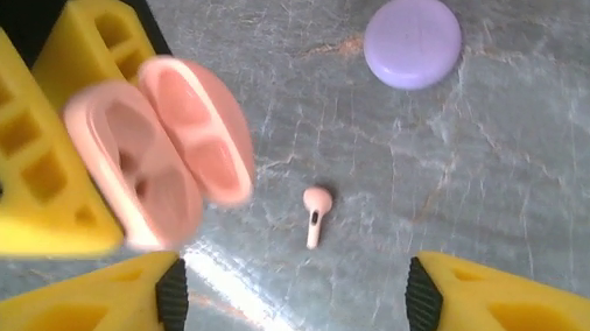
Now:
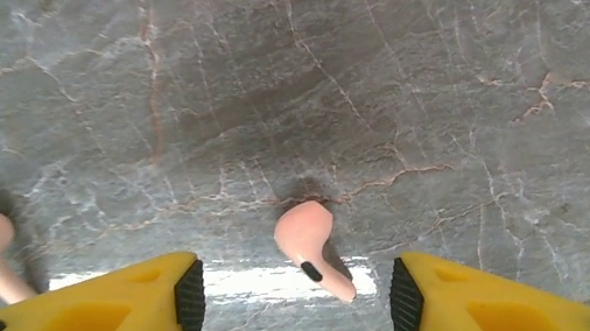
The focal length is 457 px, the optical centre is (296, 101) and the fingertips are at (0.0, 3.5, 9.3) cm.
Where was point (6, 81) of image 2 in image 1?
[372, 146]
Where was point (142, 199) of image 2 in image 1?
[394, 237]
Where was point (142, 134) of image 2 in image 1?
[415, 208]
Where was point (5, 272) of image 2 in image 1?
[318, 224]
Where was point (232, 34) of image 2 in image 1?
[489, 193]
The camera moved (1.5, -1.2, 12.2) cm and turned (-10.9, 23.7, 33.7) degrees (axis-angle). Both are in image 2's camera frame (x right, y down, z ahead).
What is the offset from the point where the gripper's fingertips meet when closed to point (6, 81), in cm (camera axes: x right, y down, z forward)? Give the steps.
Same point in image 1: (372, 146)
Lens distortion: small
Corrected for the turn = (372, 146) rotated by (10.9, -23.7, -33.7) degrees = (177, 68)
Parallax in x = 177 - 6 = 171 px
Pixels from centre = 177 - 296 = -119 px
Depth = (focal length · move right - pixels from centre · move ahead) / parallax = (457 · 1.5 - (-119) · 12.2) / 171 = (685.5 - (-1451.8)) / 171 = 2137.3 / 171 = 12.5 cm
Right of the camera = (x - centre x) · depth / focal length = (6 - 296) · 12.5 / 457 = -7.9 cm
Down from the camera = (y - centre y) · depth / focal length = (81 - 101) · 12.5 / 457 = -0.5 cm
From the fingertips = (right, down, depth) - fingertips = (-7.9, -0.5, 12.5) - (0.0, 3.5, 9.3) = (-7.9, -4.0, 3.2) cm
Between the fingers? no
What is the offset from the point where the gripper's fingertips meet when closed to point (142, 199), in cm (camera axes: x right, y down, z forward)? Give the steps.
Same point in image 1: (394, 237)
Lens distortion: small
Corrected for the turn = (394, 237) rotated by (10.9, -23.7, -33.7) degrees = (244, 128)
Parallax in x = 244 - 142 = 102 px
Pixels from centre = 244 - 296 = -52 px
Depth = (focal length · move right - pixels from centre · move ahead) / parallax = (457 · 1.5 - (-52) · 12.2) / 102 = (685.5 - (-634.4)) / 102 = 1319.9 / 102 = 12.9 cm
Right of the camera = (x - centre x) · depth / focal length = (142 - 296) · 12.9 / 457 = -4.3 cm
Down from the camera = (y - centre y) · depth / focal length = (199 - 101) · 12.9 / 457 = 2.8 cm
From the fingertips = (right, down, depth) - fingertips = (-4.3, 2.8, 12.9) - (0.0, 3.5, 9.3) = (-4.3, -0.7, 3.6) cm
Between the fingers? no
